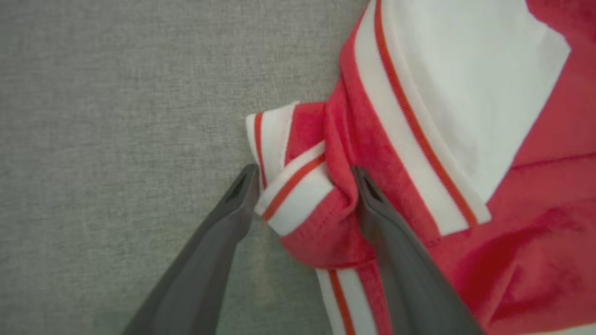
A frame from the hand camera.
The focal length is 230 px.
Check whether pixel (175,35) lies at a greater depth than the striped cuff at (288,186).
yes
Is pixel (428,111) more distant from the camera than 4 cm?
yes
